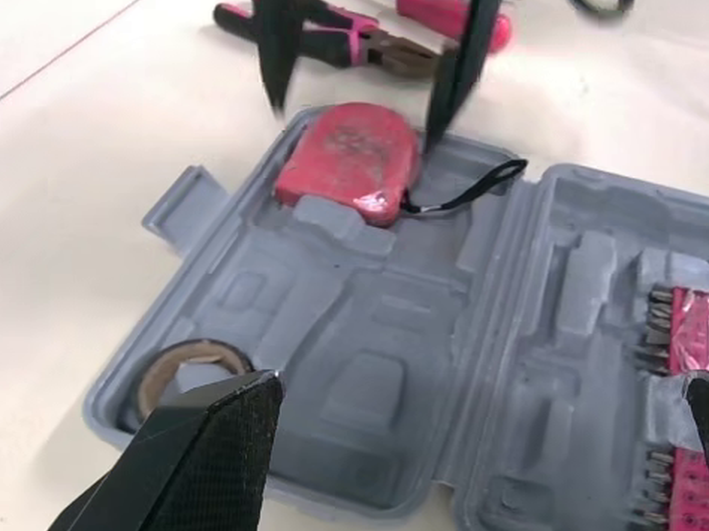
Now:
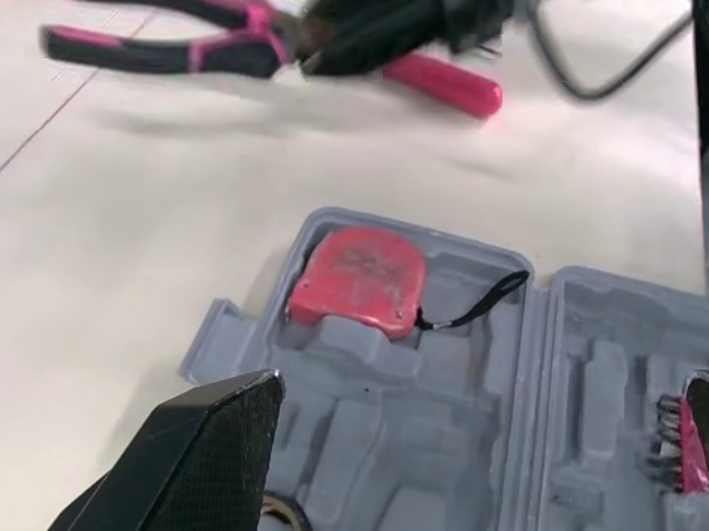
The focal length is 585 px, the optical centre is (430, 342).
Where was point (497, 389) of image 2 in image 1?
[471, 268]
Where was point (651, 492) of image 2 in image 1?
[633, 377]
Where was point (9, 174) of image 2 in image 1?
[35, 87]
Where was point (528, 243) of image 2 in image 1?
[527, 153]
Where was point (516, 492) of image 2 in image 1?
[477, 359]
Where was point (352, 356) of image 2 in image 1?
[324, 232]
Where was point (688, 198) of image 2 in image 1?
[708, 121]
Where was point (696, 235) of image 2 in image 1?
out of view
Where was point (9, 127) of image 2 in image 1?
[42, 52]
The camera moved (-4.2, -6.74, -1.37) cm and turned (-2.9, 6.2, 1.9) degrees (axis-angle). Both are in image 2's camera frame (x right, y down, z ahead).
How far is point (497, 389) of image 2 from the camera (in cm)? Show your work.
Match in image 1: (471, 268)
Lens distortion: small
Corrected for the turn = (471, 268) rotated by (2.9, -6.2, -1.9) degrees = (405, 238)
Parallax in y = 238 - 389 = -151 px
Pixels from centre = 238 - 342 = -104 px
Depth = (focal length * move down - pixels from centre * move ahead) / parallax = (585 * (-6.74) - (-104) * (-1.37)) / (-151) = (-3942.9 - 142.48) / (-151) = -4085.38 / (-151) = 27.1 cm
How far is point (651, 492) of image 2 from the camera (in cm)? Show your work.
Match in image 1: (633, 377)
Lens distortion: small
Corrected for the turn = (633, 377) rotated by (2.9, -6.2, -1.9) degrees = (565, 341)
Parallax in y = 341 - 492 = -151 px
Pixels from centre = 341 - 342 = -1 px
Depth = (focal length * move down - pixels from centre * move ahead) / parallax = (585 * (-6.74) - (-1) * (-1.37)) / (-151) = (-3942.9 - 1.37) / (-151) = -3944.27 / (-151) = 26.1 cm
